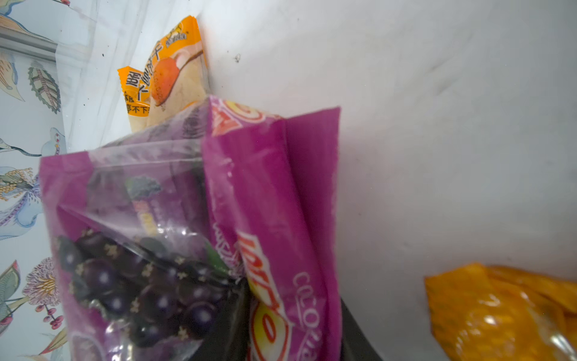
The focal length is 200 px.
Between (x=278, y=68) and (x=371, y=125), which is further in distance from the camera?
(x=278, y=68)

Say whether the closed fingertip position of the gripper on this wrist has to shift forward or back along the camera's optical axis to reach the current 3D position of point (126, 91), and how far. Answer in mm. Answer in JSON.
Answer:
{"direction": "forward", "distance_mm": 64}

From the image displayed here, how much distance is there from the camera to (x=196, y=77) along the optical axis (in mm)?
132

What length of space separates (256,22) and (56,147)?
58.1 cm

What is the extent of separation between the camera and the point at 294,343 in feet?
0.217

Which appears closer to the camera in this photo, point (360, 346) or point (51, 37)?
point (360, 346)

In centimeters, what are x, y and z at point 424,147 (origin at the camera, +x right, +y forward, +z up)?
(5.2, 7.5, 1.0)

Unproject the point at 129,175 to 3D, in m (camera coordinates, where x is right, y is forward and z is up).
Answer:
(-0.063, 0.082, 0.000)

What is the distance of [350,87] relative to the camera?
0.292 feet

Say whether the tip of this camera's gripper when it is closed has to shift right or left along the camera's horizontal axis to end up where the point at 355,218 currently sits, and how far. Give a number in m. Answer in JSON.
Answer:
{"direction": "right", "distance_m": 0.032}

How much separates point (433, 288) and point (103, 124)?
0.377 metres

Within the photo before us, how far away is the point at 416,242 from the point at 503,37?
68 millimetres

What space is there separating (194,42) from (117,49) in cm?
17.8

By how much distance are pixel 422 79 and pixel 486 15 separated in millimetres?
22

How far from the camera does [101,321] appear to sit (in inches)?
3.17

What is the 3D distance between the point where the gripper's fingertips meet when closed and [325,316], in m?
0.033

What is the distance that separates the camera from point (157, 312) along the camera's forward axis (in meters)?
0.079

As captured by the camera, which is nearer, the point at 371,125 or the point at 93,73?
the point at 371,125

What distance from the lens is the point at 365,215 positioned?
0.293 feet

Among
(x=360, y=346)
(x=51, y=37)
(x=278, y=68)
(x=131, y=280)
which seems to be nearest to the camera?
(x=360, y=346)

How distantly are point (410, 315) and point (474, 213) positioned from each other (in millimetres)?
45

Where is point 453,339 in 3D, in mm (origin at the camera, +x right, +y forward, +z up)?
(51, 62, -47)

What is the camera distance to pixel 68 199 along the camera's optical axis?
8.6cm

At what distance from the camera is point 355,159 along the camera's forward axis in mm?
90

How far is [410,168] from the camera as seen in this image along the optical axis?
3.09 inches

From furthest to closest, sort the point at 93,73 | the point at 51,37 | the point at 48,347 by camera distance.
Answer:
the point at 51,37 → the point at 48,347 → the point at 93,73

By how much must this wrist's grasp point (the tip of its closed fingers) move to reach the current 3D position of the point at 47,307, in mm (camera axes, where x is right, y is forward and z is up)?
(-457, 295, -186)
